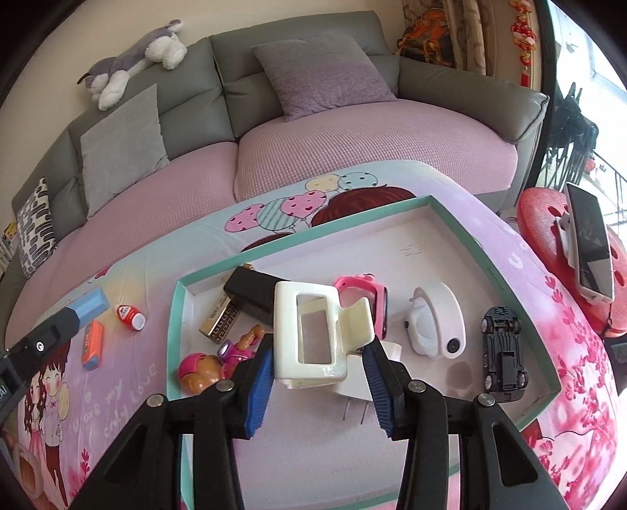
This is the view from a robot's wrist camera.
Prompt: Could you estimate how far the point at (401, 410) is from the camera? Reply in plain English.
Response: The point at (401, 410) has a depth from the camera of 68 millimeters.

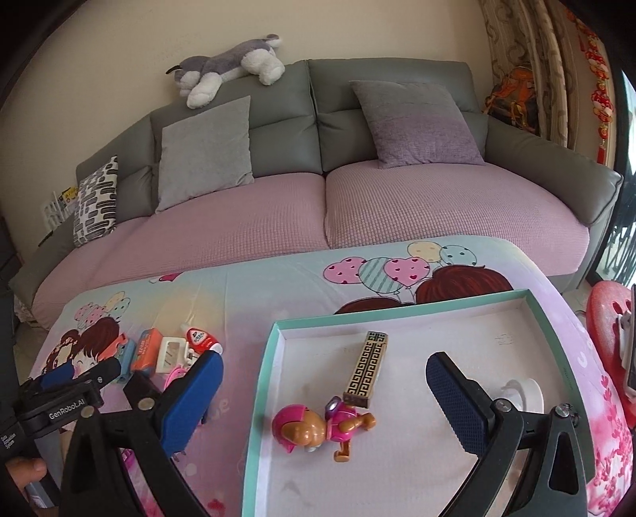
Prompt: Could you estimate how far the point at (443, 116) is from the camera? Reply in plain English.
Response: The point at (443, 116) has a depth from the camera of 624 millimeters.

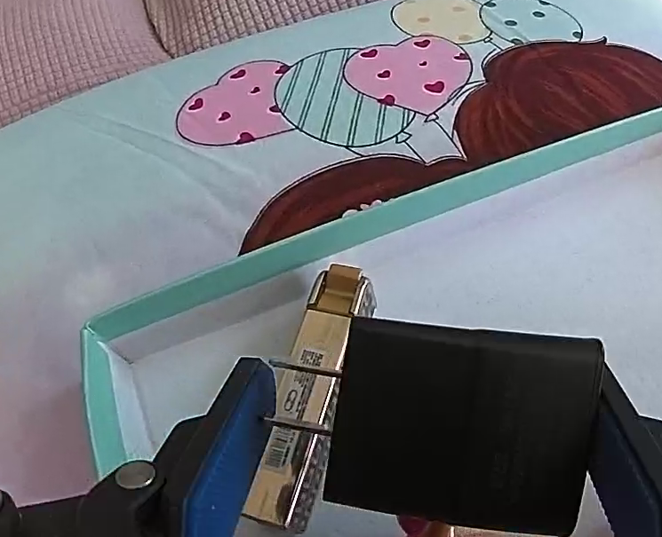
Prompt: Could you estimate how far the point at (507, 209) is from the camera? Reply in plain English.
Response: The point at (507, 209) has a depth from the camera of 189 millimeters.

